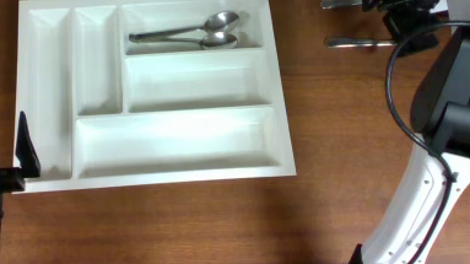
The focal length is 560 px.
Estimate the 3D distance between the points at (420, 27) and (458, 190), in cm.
31.4
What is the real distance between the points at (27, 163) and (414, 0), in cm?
58.7
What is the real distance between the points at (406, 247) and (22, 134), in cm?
48.6
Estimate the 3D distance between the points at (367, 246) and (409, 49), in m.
0.315
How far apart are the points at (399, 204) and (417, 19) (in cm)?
32.4
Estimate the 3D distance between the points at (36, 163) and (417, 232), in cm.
46.9
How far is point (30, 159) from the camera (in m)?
0.718
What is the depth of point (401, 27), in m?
0.845
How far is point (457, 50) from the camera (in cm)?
55.0
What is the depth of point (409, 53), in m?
0.851
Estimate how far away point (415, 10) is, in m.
0.824
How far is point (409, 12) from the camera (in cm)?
83.3
